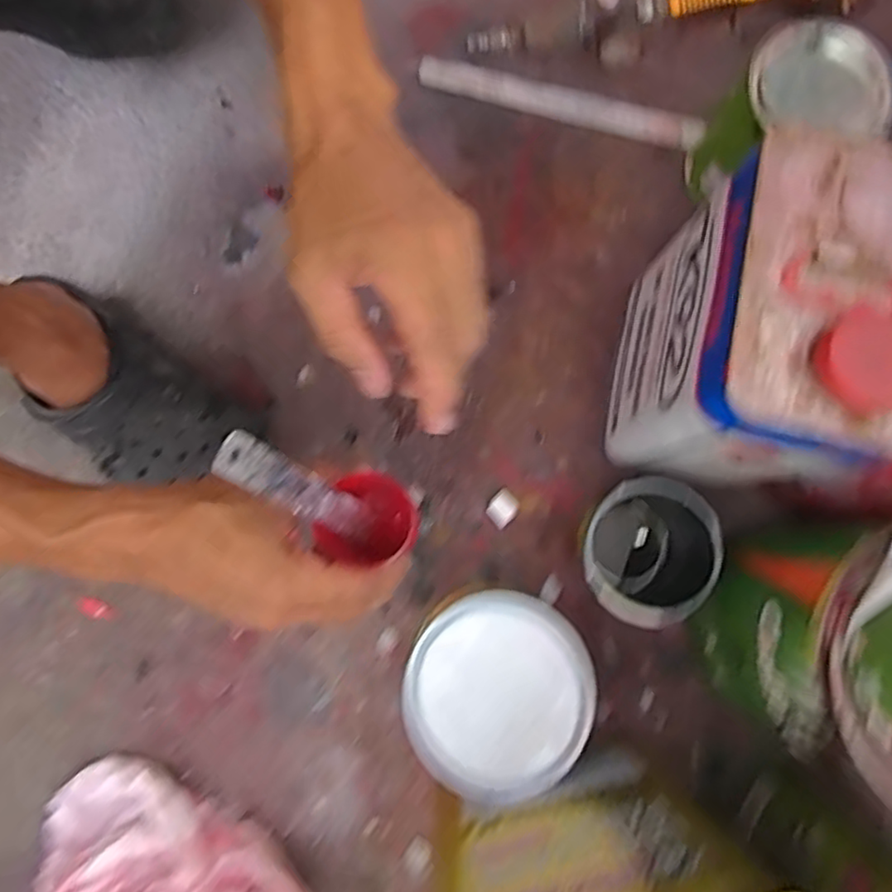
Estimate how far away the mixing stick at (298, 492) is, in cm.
35.7
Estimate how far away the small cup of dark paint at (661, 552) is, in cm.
50.2
